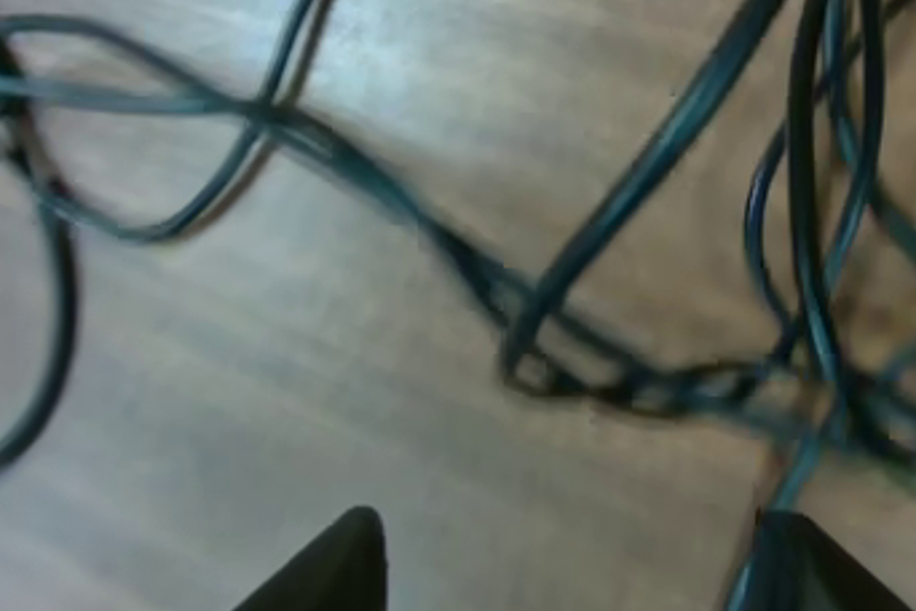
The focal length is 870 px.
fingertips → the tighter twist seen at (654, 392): 8 centimeters
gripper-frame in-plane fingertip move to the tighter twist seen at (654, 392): right 1 centimeter / down 3 centimeters
